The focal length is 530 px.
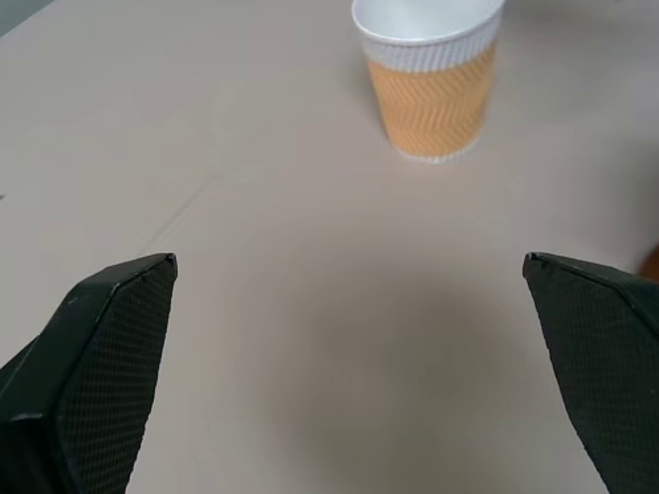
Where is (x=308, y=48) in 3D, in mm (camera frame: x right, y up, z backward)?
(-16, 149, -386)

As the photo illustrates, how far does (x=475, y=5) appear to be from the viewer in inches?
10.23

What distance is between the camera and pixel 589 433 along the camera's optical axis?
0.280 feet

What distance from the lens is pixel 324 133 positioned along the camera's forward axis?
1.084ft

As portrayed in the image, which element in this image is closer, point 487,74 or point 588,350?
point 588,350

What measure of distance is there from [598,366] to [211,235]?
0.245 meters

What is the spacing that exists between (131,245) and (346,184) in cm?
13.3

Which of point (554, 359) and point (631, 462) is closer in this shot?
point (631, 462)

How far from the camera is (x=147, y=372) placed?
0.279ft

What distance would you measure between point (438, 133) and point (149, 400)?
0.230 m

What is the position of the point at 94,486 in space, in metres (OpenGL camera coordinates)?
(-0.030, -0.031, -0.065)

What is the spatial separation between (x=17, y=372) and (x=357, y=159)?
10.47 inches

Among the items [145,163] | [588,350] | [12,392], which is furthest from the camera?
[145,163]

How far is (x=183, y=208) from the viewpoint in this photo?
318 mm

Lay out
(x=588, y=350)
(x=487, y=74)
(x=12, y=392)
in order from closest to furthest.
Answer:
(x=12, y=392) → (x=588, y=350) → (x=487, y=74)

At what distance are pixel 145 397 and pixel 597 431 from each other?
0.071m

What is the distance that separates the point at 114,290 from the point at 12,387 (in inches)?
0.76

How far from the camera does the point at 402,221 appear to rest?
0.280m

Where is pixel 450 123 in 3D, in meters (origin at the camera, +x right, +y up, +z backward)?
(0.062, 0.064, -0.275)

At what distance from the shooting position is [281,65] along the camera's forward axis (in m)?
0.382

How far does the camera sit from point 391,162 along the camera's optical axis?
1.001ft

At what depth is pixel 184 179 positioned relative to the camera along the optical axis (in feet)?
1.094

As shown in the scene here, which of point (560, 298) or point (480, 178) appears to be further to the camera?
point (480, 178)
